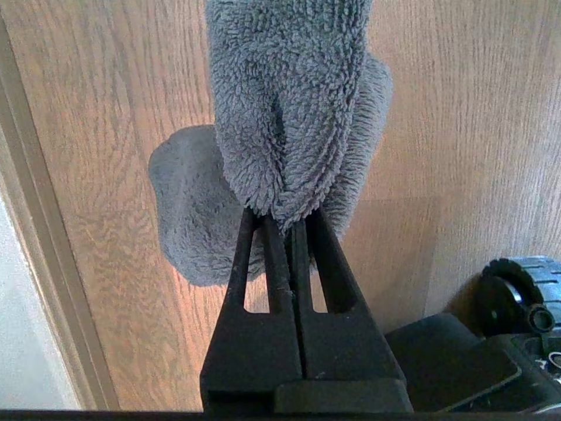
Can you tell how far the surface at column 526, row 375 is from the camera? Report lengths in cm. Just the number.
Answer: 34
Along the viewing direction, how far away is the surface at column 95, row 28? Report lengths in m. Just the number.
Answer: 0.39
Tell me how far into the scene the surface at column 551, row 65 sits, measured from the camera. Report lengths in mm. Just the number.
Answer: 451
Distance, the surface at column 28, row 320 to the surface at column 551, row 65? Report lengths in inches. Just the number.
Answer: 26
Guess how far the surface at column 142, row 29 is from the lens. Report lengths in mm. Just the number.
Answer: 392
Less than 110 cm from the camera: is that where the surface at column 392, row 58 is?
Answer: yes
